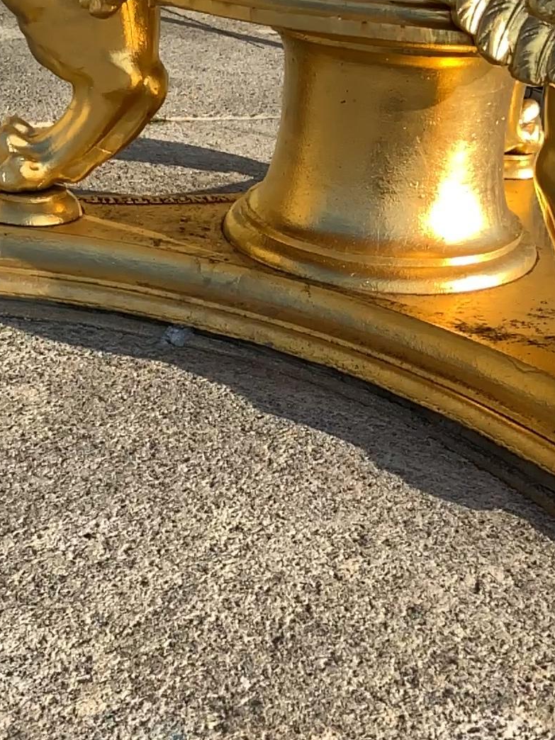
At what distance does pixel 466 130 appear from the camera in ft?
3.40

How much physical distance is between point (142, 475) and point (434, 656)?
0.89 feet

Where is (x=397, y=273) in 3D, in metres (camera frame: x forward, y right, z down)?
(1.03, 0.11, -0.09)

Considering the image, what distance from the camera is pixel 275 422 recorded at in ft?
3.05

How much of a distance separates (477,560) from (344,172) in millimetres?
418

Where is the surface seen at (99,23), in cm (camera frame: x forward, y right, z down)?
(105, -16, -32)

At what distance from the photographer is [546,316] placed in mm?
1008

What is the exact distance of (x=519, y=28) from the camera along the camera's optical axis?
819 mm

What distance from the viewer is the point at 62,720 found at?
61 cm

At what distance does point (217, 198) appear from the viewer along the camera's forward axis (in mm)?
1337

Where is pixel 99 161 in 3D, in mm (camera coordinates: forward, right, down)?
(1135, -177, -207)

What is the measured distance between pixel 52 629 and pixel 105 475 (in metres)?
0.18

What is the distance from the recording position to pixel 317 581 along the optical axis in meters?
0.74

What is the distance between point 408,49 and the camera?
98 cm

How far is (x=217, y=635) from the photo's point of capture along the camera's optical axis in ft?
2.26

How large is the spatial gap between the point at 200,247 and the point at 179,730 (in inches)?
22.6
